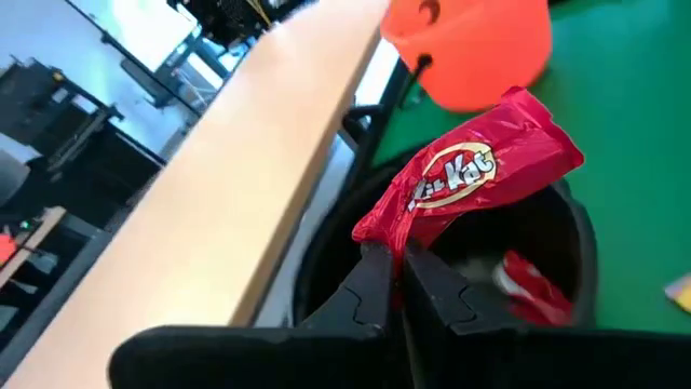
What's the depth of the point at <385, 115> in this frame, in feet? Format: JSON
=> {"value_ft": 1.7}
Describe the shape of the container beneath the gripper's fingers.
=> Round, with an open top
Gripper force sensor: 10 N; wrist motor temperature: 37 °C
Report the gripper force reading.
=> The gripper force sensor reads 10 N.
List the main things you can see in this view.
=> A Kit Kat wrapper, a black container with another red item inside, a bright orange object, a light wooden board or tabletop, a green surface and the black gripper are in view.
Is the shiny red wrapped candy bar at <472, 177> at a shallower depth than the point at <61, 244>? Format: JSON
=> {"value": true}
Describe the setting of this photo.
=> It is an indoor workspace with a green surface, a light wood-coloured surface and equipment in the background.
